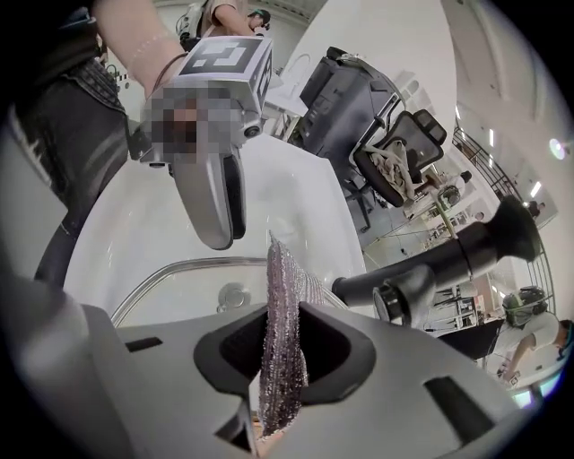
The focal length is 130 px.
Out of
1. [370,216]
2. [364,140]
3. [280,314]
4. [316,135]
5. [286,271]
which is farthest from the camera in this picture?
[370,216]

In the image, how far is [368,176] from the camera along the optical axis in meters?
0.834

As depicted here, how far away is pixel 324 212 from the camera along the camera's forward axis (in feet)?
0.824

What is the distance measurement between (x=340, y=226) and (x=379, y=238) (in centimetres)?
139.1

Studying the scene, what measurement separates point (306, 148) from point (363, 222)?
92.3cm

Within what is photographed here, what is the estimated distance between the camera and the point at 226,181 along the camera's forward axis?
5.67 inches

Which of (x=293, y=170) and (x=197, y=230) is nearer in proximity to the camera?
(x=197, y=230)

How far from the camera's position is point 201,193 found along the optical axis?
8.4 cm

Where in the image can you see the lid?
(192,286)

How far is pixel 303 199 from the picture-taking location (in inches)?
9.83

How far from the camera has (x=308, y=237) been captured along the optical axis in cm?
21.3

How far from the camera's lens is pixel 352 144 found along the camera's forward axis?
40.44 inches

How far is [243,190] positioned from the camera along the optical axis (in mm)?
155

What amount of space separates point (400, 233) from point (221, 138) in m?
2.389

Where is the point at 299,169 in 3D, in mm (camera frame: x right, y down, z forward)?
(24, -140, 288)

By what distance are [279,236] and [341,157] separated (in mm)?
1299

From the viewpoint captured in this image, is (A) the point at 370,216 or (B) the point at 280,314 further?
(A) the point at 370,216

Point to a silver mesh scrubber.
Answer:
[285, 305]

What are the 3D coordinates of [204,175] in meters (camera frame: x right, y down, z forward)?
(-0.057, -0.039, 0.080)
